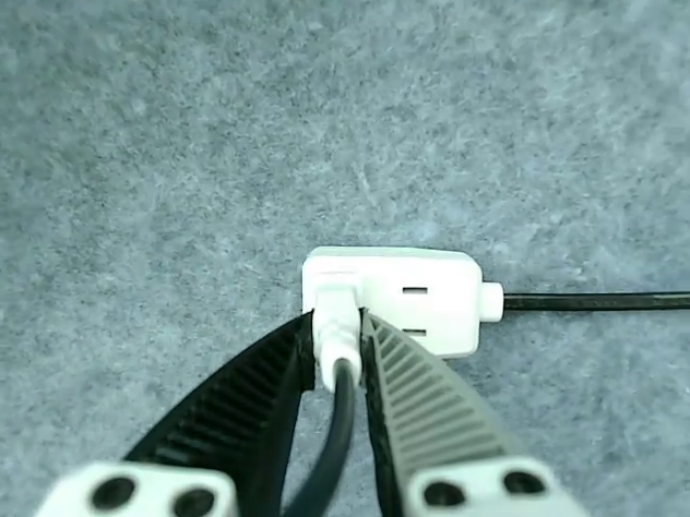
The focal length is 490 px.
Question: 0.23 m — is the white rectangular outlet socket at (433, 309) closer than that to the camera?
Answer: yep

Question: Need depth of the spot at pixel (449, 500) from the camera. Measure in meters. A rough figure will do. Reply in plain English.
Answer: The spot at pixel (449, 500) lies at roughly 0.07 m from the camera.

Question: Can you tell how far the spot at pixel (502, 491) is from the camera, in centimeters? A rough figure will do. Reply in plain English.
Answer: Seen from the camera, the spot at pixel (502, 491) lies at a depth of 7 cm.

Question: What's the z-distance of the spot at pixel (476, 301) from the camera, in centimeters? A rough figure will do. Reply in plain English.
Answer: Looking through the camera, the spot at pixel (476, 301) is about 14 cm away.

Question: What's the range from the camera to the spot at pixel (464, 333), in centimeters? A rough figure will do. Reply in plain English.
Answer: The distance from the camera to the spot at pixel (464, 333) is 14 cm.

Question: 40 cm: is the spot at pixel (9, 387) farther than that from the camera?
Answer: nope

